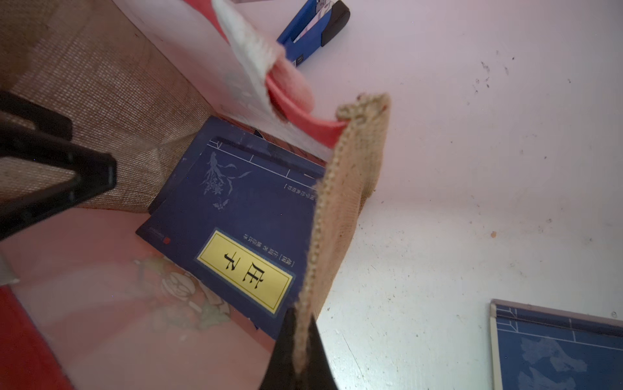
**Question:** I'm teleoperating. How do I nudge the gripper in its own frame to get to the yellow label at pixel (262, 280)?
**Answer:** 3.6 cm to the left; 6.7 cm down; 8.3 cm forward

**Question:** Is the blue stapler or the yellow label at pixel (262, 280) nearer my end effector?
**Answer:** the yellow label

